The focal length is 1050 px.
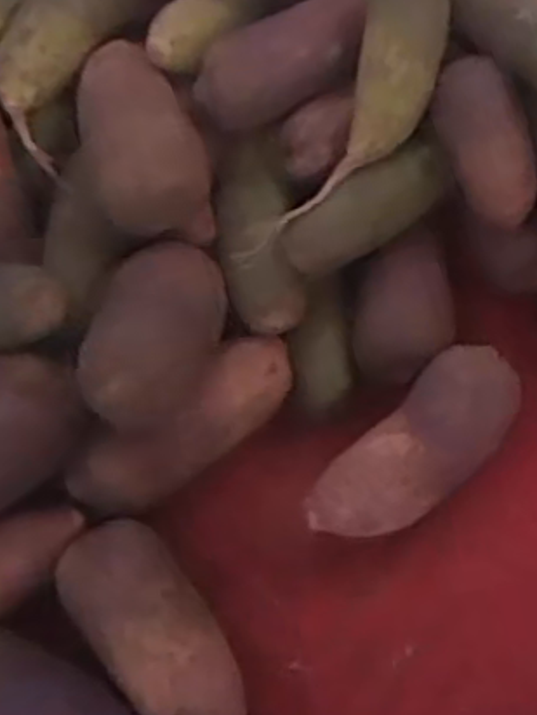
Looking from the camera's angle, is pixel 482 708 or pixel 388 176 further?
pixel 388 176

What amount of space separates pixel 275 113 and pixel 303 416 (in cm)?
21.4

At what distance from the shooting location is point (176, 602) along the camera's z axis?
0.606m

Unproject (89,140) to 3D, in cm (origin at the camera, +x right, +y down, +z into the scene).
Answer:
(-11.9, -14.6, 71.1)

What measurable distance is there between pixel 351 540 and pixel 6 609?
0.694 ft

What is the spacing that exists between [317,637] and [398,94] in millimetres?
354

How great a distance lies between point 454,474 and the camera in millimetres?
647

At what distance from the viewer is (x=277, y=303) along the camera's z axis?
2.310ft

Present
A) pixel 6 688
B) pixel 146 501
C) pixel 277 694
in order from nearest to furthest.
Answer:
pixel 6 688 → pixel 277 694 → pixel 146 501

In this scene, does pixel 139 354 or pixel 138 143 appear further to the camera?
pixel 138 143

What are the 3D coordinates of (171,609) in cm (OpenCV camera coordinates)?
(-5.4, 14.2, 60.4)

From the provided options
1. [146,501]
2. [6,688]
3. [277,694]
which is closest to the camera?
[6,688]

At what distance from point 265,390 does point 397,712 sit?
21.5 cm

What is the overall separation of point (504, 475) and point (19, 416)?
1.012 ft

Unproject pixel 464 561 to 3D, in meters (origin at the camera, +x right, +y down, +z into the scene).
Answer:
(0.123, 0.127, 0.651)

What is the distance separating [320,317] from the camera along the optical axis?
0.711 metres

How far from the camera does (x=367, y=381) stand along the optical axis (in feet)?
2.316

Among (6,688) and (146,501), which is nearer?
(6,688)

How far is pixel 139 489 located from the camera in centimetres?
68.4

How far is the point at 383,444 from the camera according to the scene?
25.49 inches

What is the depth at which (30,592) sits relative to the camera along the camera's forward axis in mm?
650

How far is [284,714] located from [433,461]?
0.172m

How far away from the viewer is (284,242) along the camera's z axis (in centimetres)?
69.1
